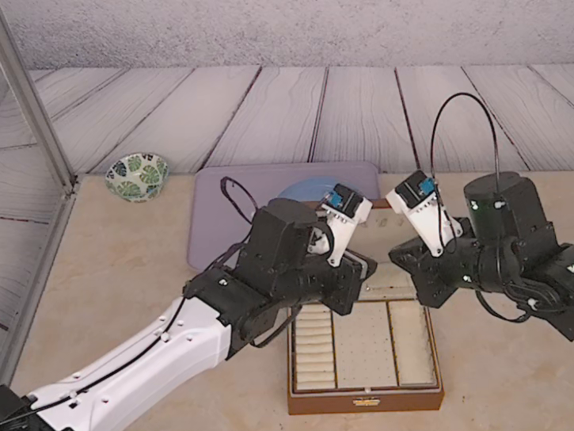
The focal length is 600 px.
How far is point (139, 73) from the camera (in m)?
1.091
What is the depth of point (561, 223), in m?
1.165
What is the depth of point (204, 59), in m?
1.069
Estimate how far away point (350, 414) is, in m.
0.908
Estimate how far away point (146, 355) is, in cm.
51.2
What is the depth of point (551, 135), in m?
1.199
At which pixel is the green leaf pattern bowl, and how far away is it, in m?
(136, 176), 1.218 m
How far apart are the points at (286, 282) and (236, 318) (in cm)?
10.5
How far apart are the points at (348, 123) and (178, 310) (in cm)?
70.3
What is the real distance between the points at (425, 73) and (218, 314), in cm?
69.4
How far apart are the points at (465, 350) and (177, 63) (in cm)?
70.5
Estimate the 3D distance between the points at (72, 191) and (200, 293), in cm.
77.5
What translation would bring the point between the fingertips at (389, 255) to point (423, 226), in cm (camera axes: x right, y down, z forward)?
2.7, -3.9, -9.6
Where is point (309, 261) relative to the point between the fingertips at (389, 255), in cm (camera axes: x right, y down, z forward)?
-10.0, 0.1, -9.7
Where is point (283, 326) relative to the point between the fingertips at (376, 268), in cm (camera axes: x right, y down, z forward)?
-11.9, 6.5, -7.3
